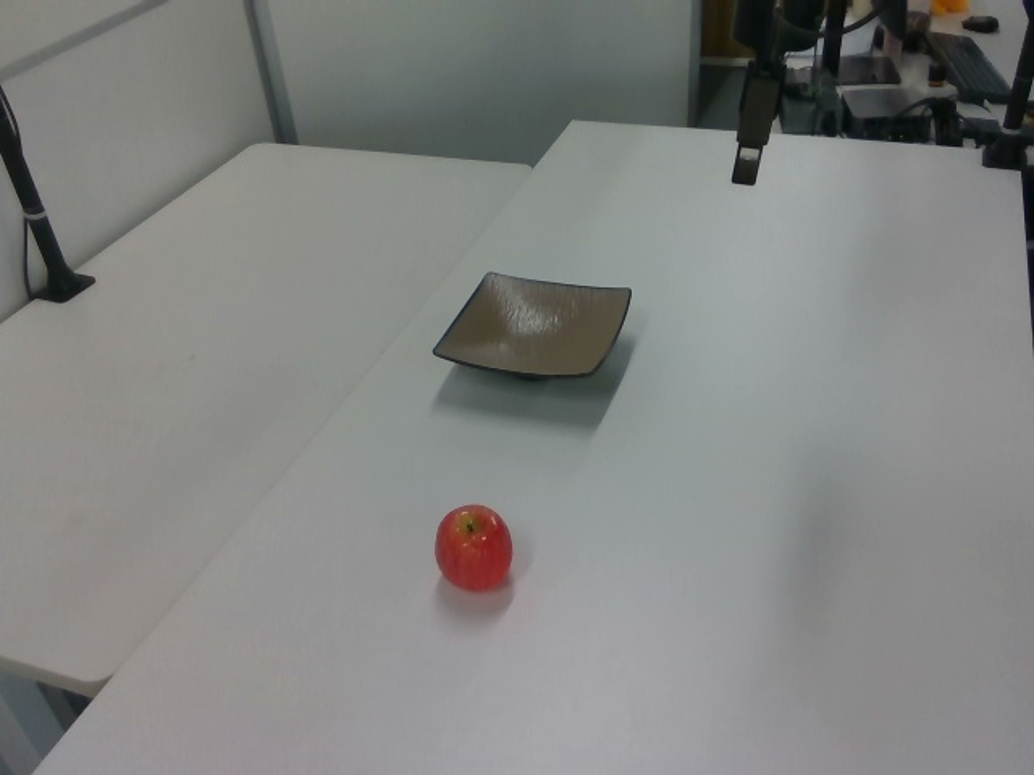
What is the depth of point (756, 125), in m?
0.956
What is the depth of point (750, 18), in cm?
83.7
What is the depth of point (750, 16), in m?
0.837
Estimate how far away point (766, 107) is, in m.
0.833
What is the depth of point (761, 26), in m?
0.833
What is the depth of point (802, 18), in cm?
82.5
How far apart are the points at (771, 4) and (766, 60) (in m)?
0.046
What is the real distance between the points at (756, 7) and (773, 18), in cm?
1.7
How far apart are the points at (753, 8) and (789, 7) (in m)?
0.030
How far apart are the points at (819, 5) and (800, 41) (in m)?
0.032
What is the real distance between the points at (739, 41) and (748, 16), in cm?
2.2
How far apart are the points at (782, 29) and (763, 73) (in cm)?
4.1
